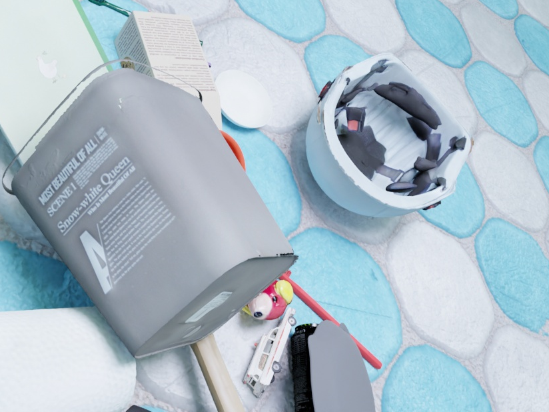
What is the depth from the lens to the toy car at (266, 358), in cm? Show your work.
Edge pixels: (291, 307), (253, 394)
Real size across the view ≈ 11.7 cm
Size in pixels = sqrt((291 - 253)^2 + (394 - 307)^2) = 95 px
Focal length ≈ 610 px
Distance = focal length * real size / size in pixels = 610 * 11.7 / 95 = 75.1 cm
